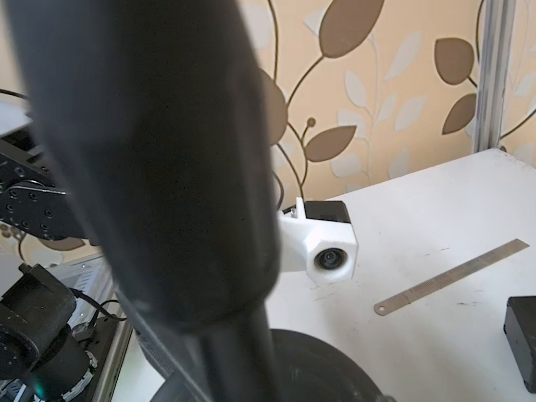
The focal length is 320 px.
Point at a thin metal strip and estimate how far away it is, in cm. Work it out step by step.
Location: (474, 265)
Endpoints: (375, 311), (524, 242)
Apparent size = sqrt((524 - 375)**2 + (311 - 242)**2) = 164 px
Actual size ~ 21.6 cm
Depth = focal length * actual size / apparent size = 320 * 21.6 / 164 = 42.1 cm
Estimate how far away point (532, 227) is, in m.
0.438
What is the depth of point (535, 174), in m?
0.530
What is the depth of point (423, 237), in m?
0.477
